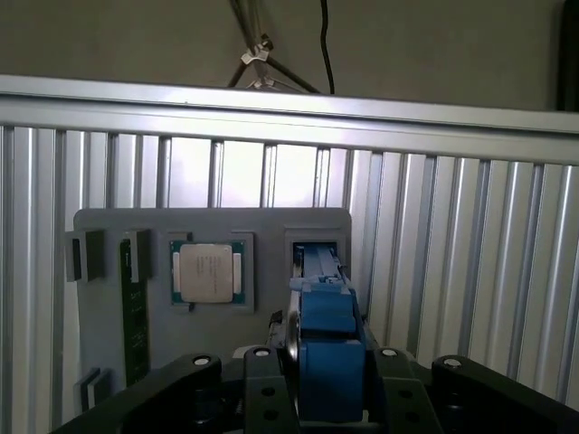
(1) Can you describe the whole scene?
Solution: A dark gripper with a blue part in the middle reaches in from the bottom of the view. Ahead of it is a grey holder with computer parts, set on a ridged metal surface. Some cables can be seen beyond the metal edge at the top.
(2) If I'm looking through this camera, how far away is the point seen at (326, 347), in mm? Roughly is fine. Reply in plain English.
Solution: That's 109 mm.
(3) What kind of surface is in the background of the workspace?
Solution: It is a silvery, ridged metal surface with long parallel grooves.
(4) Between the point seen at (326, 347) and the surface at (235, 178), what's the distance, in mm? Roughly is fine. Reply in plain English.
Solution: Around 186 mm.
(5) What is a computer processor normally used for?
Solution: It carries out the instructions and calculations that make a computer run.
